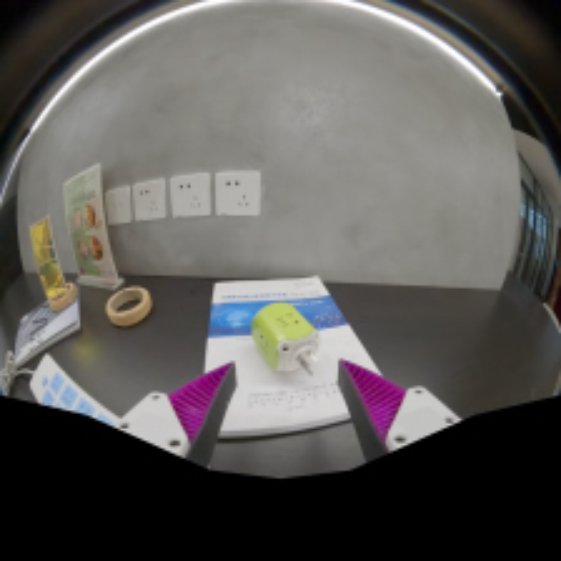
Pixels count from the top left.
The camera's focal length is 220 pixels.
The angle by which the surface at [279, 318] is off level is 3°.
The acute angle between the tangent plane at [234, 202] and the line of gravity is 2°.
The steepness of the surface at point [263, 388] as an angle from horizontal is 0°.
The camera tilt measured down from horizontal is 30°.
